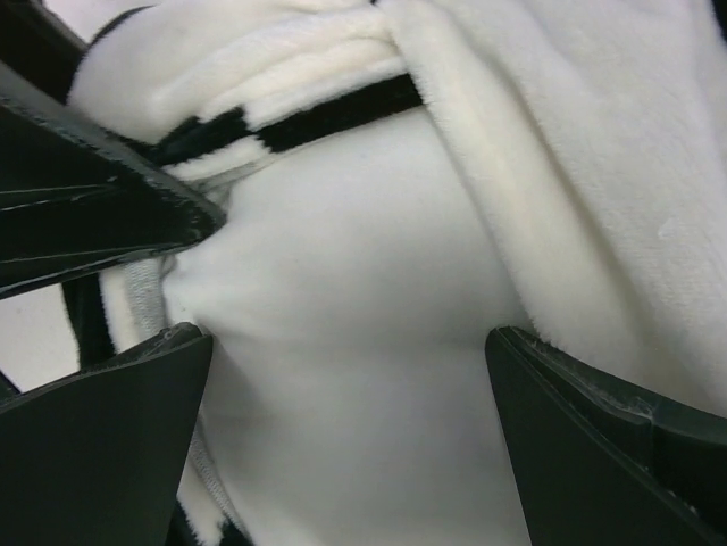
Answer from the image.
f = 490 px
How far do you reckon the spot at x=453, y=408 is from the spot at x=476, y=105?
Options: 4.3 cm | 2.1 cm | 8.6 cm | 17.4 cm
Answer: 8.6 cm
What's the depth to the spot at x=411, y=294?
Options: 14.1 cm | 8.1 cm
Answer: 14.1 cm
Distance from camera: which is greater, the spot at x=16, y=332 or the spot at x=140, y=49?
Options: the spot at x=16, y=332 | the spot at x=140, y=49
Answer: the spot at x=16, y=332
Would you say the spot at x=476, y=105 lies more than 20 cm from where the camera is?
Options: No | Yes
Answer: No
